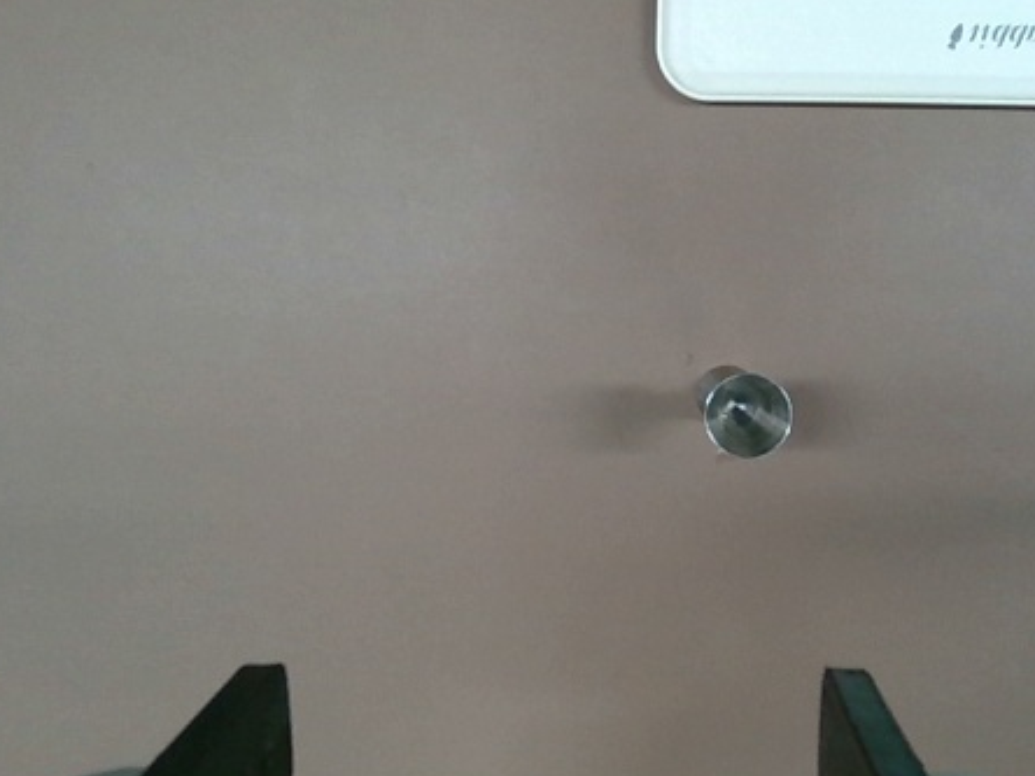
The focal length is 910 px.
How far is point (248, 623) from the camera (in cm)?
63.3
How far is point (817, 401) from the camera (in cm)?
61.0
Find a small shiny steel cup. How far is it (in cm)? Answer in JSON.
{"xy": [747, 406], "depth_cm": 50.9}
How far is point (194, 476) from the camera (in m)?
0.62
